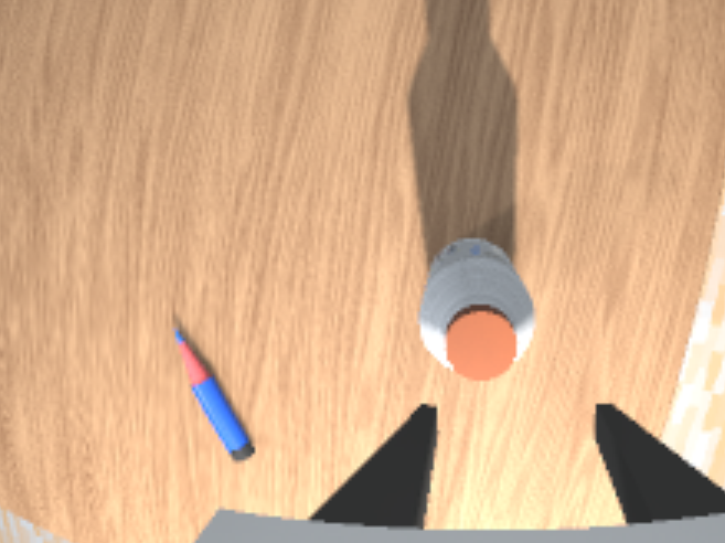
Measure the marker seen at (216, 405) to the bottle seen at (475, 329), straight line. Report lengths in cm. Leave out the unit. 23.4
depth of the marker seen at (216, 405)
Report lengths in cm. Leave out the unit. 38.6
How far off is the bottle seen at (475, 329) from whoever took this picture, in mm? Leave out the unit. 222
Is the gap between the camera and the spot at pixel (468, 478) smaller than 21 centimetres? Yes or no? no
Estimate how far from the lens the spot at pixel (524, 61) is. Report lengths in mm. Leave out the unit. 327
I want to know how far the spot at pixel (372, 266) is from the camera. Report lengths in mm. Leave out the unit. 367
